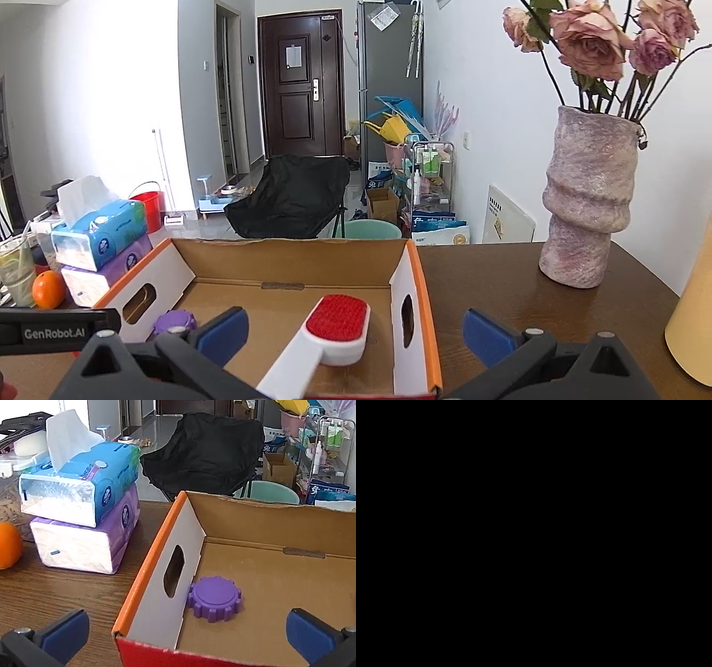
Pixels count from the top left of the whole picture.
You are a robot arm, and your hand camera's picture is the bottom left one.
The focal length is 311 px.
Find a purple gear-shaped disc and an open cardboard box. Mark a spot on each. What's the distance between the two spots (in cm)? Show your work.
Purple gear-shaped disc: pixel (216, 598), depth ≈ 29.1 cm
Open cardboard box: pixel (306, 517), depth ≈ 35.3 cm
Difference across the image ≈ 14.1 cm
Depth difference = 35.3 − 29.1 = 6.2 cm
Distance = √(difference across the image² + depth difference²) = √(14.1² + 6.2²) = 15.4 cm
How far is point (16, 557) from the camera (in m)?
0.34
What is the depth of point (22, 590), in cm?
31.5
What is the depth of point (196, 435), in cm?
156.4
